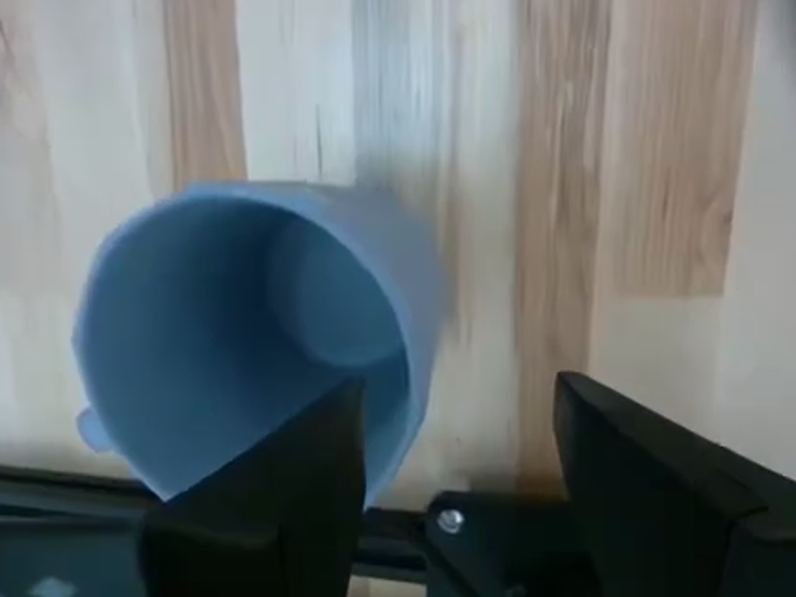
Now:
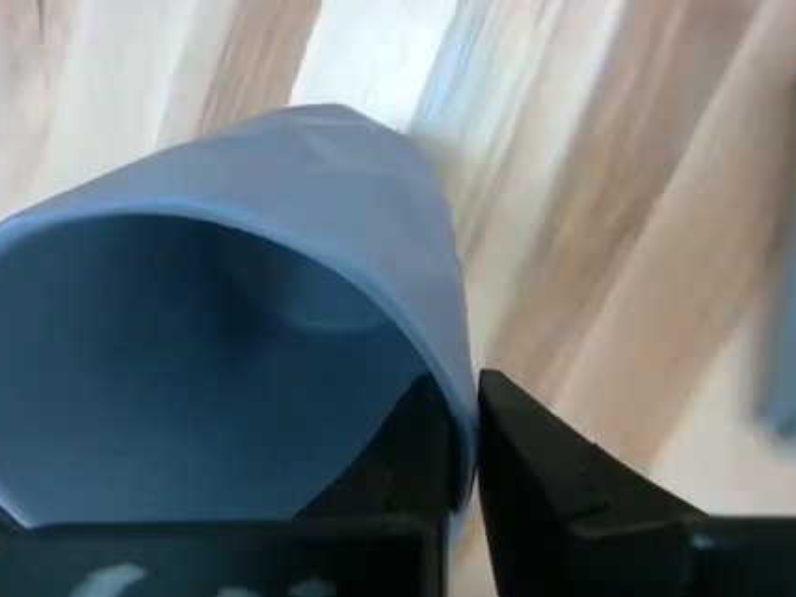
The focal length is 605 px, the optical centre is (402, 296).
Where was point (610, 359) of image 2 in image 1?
[638, 107]
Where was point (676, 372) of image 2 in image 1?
[710, 89]
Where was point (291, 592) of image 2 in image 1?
on the gripper
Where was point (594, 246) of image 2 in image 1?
[571, 0]
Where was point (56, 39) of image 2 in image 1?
[24, 53]
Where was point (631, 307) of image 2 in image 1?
[635, 44]
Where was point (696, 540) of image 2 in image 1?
on the gripper
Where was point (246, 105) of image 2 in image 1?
[201, 28]
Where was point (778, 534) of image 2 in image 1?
on the gripper
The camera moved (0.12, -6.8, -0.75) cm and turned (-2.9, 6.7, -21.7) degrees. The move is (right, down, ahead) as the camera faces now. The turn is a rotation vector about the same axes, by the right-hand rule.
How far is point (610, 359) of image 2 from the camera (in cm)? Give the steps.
Match in image 1: (638, 107)
Lens distortion: small
Corrected for the turn = (638, 107) rotated by (2.9, -6.7, 21.7) degrees = (620, 168)
Disparity in y = 168 - 359 = -191 px
Pixels from centre = 168 - 296 = -128 px
Depth = (focal length · move down - pixels from centre · move ahead) / disparity = (605 · (-6.8) - (-128) · (-0.75)) / (-191) = (-4114 - 96) / (-191) = -4210 / (-191) = 22.0 cm
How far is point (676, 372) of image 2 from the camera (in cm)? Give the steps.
Match in image 1: (710, 89)
Lens distortion: small
Corrected for the turn = (710, 89) rotated by (2.9, -6.7, 21.7) degrees = (687, 179)
Disparity in y = 179 - 372 = -193 px
Pixels from centre = 179 - 296 = -117 px
Depth = (focal length · move down - pixels from centre · move ahead) / disparity = (605 · (-6.8) - (-117) · (-0.75)) / (-193) = (-4114 - 87.75) / (-193) = -4201.75 / (-193) = 21.8 cm
